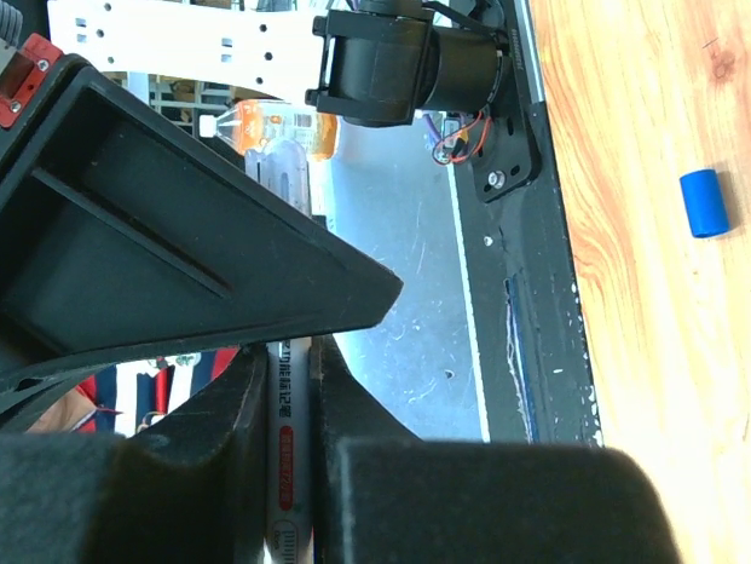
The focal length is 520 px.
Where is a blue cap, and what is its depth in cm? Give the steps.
Pixel: (700, 185)
Edge pixels: (696, 170), (712, 235)
Size in pixels = √((712 - 696)² + (235 - 170)²) = 67 px
Physical size ≈ 3.2 cm
Distance from the camera = focal length · physical size / size in pixels = 520 · 3.2 / 67 = 24.8 cm
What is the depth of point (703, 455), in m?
0.262
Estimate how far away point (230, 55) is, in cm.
35.9
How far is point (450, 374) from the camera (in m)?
0.491
